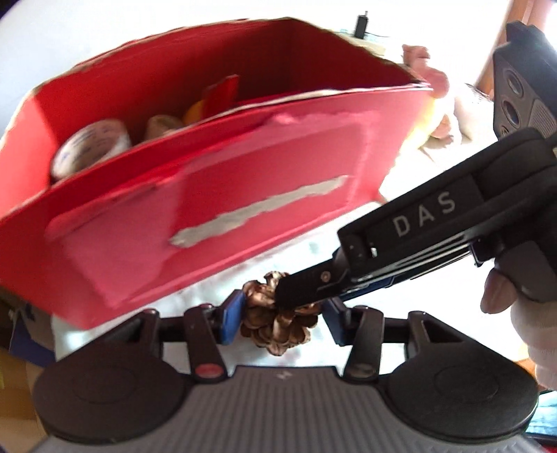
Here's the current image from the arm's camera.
- I'm trying to figure out how much farther back point (227, 35) is than point (312, 388). Any idea in inches? Answer in JSON.
- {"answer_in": 6.2}
- Between point (331, 49) and point (221, 56), what's the distance in inches? Answer in JSON.
- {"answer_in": 4.6}
- Check which of point (70, 224) and point (249, 332) is farther from the camera. Answer in JSON.
- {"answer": "point (249, 332)"}
- How far away does point (248, 42) sit from the point where this was shot in inches? Answer in JSON.
- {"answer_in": 8.9}
